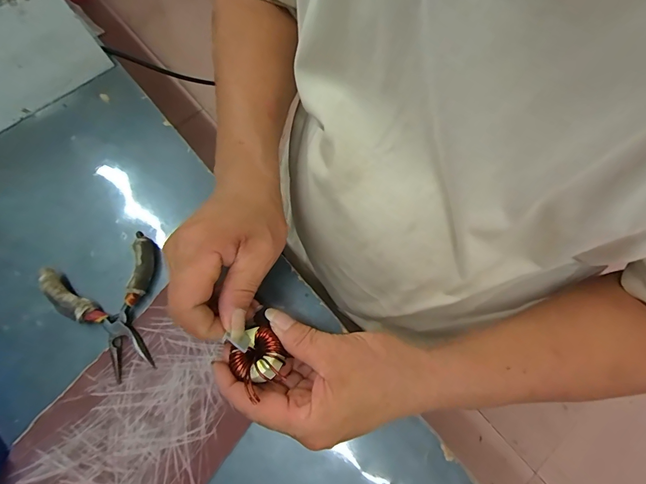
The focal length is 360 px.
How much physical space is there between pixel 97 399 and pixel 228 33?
1.096 ft

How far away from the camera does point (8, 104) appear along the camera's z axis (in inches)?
15.37

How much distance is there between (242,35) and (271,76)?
0.132 ft

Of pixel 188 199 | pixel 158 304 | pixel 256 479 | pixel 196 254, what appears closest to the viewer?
pixel 196 254

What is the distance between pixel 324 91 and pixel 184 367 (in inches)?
10.21

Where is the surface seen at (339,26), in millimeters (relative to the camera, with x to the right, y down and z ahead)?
(12, -142, 238)

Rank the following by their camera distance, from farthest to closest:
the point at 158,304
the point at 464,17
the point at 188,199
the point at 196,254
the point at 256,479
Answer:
the point at 188,199
the point at 158,304
the point at 256,479
the point at 196,254
the point at 464,17

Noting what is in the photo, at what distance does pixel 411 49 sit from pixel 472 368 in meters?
0.217

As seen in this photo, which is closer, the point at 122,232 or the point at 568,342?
the point at 568,342

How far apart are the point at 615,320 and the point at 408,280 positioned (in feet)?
0.506

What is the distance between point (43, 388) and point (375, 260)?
0.302 metres

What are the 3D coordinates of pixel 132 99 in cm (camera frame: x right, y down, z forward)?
(-20.5, -15.5, 41.2)

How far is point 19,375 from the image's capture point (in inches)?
13.13

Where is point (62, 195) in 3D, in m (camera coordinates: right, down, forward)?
(-0.254, -0.046, 0.379)

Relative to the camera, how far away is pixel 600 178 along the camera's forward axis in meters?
0.176

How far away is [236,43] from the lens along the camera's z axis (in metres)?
0.326

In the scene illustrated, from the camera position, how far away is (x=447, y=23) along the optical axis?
179 mm

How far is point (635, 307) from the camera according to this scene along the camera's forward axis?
0.836 feet

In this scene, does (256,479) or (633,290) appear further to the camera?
(256,479)

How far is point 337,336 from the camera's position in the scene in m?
0.258

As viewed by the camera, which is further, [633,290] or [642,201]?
[633,290]

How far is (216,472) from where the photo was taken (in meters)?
0.300

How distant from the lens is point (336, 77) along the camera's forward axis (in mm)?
267
